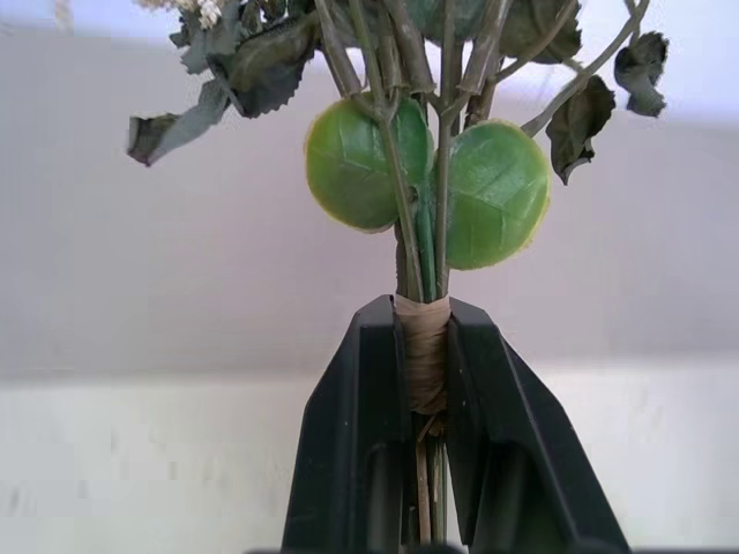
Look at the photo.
Which is at less depth: the point at (x=701, y=532) or the point at (x=417, y=424)? Answer in a sentence.
Answer:
In the depth comparison of the point at (x=701, y=532) and the point at (x=417, y=424), the closer one is the point at (x=417, y=424).
the depth at the point at (x=361, y=155)? Use metres. Answer in a sentence.
Answer:
The scene depth at the point at (x=361, y=155) is 0.080m.
From this vantage point, how far off is the point at (x=500, y=146)? Use metres. Answer in a sentence.
Answer:
The image puts the point at (x=500, y=146) at a depth of 0.081m.
Work out how far the point at (x=52, y=487) is from the camera's viewpoint. Use metres. Answer in a sentence.
Answer:
The point at (x=52, y=487) lies at roughly 0.192m from the camera.
Can you tell how far the point at (x=422, y=434) is from the camera? Use metres. Answer in a sentence.
Answer:
Measured from the camera, the point at (x=422, y=434) is 0.085m away.
Tell me the distance between the point at (x=422, y=434) and the point at (x=361, y=155). Use metres. Answer in a sentence.
Answer:
The vector from the point at (x=422, y=434) to the point at (x=361, y=155) has a length of 0.053m.
From where this photo was taken, how far away is the point at (x=465, y=511)? Use metres. Answer in a sentence.
Answer:
The scene depth at the point at (x=465, y=511) is 0.070m.
